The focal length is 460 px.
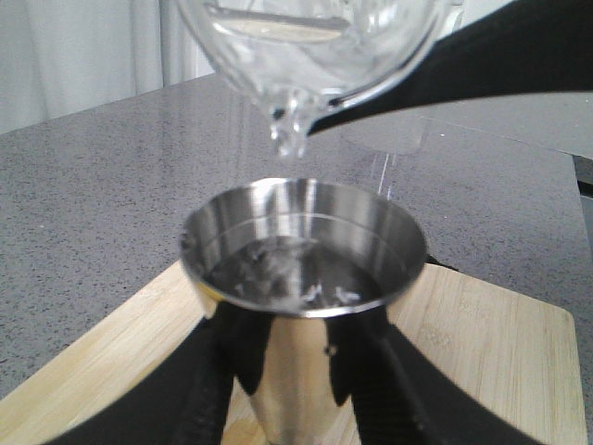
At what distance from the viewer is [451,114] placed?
838 mm

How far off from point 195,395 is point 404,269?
0.04 metres

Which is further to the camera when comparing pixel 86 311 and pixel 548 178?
pixel 548 178

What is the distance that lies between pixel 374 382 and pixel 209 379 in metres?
0.04

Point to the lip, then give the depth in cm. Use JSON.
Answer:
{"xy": [289, 125], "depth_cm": 8.5}

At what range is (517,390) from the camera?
276 mm

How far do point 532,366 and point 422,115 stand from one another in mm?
585

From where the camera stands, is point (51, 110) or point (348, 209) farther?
point (51, 110)

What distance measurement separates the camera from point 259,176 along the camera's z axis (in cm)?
51.9

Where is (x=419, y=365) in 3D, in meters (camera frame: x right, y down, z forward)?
(0.023, 0.030, 0.085)

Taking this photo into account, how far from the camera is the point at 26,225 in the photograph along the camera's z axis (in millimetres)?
379

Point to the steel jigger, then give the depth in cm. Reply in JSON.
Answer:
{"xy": [301, 269], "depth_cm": 10.8}

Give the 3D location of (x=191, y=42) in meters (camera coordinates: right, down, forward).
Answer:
(-0.182, -0.278, 0.790)

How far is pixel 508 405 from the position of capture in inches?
10.44

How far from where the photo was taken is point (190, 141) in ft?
1.89

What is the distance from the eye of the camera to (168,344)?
26.9cm

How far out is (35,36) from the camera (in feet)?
1.76

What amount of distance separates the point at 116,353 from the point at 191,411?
0.20m

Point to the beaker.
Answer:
(315, 56)
